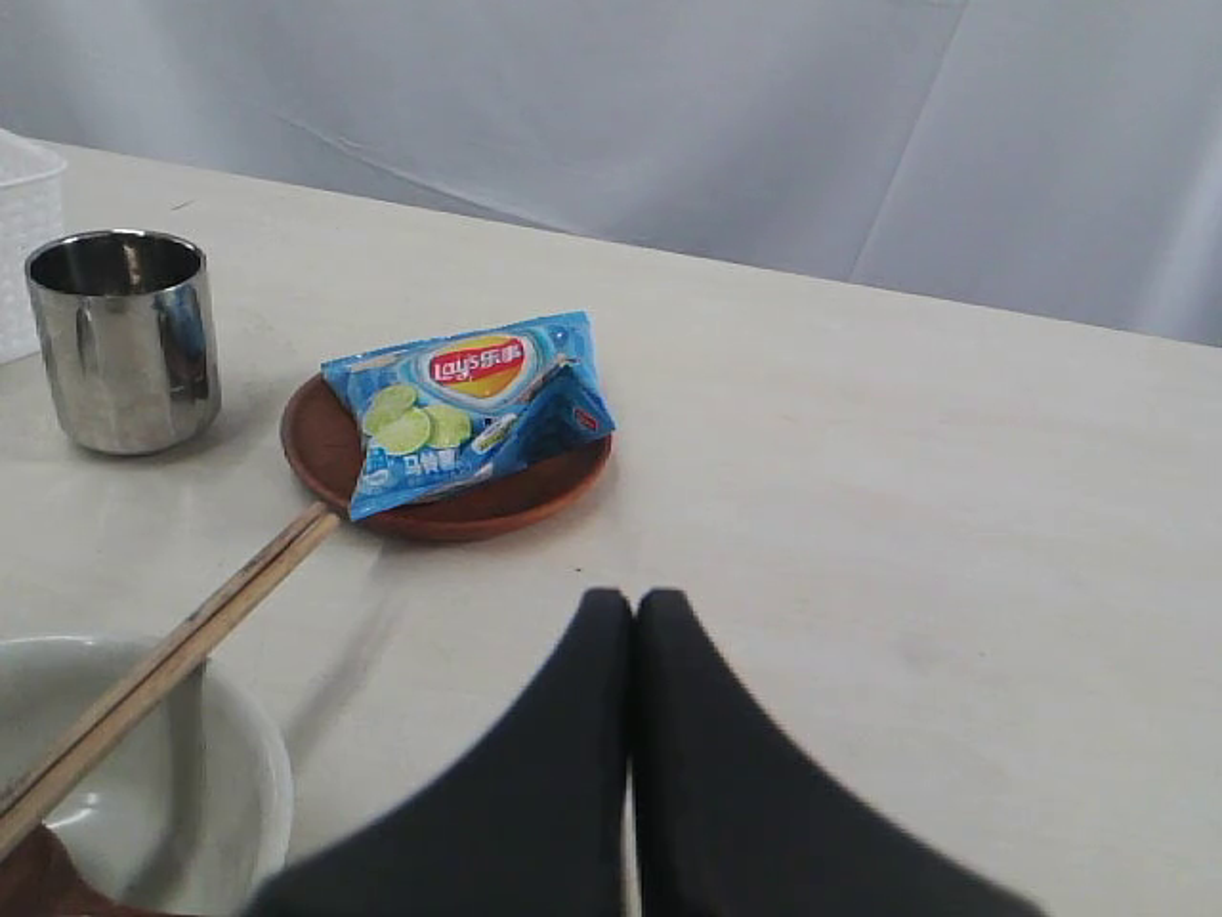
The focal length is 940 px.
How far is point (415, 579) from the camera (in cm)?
37.4
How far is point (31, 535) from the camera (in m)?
0.368
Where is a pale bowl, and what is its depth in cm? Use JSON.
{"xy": [134, 805], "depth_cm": 26.9}
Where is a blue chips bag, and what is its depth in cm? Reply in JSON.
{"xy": [468, 405], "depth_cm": 39.6}
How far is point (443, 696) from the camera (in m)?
0.329
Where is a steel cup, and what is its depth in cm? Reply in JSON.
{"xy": [125, 339], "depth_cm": 38.1}
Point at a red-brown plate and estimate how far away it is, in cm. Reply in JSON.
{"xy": [468, 501], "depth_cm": 40.9}
